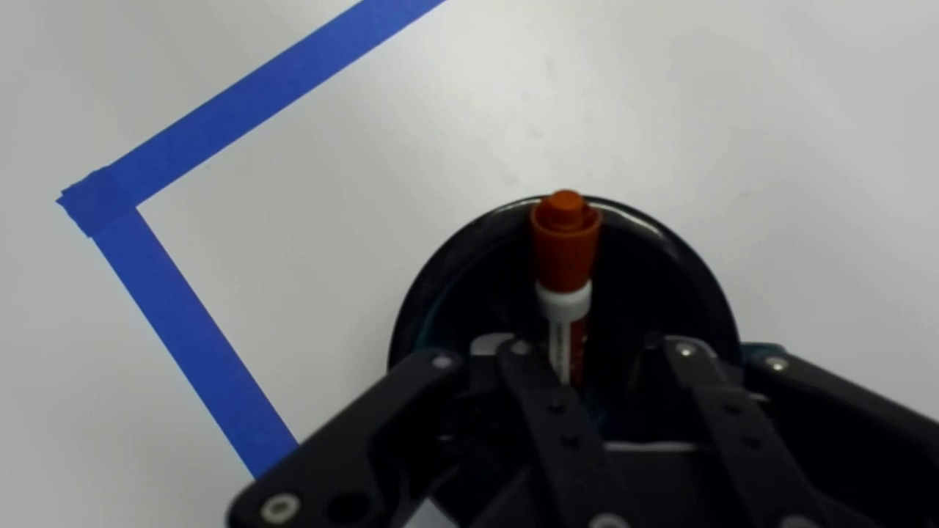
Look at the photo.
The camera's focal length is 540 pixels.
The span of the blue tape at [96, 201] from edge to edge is 2.6 cm.
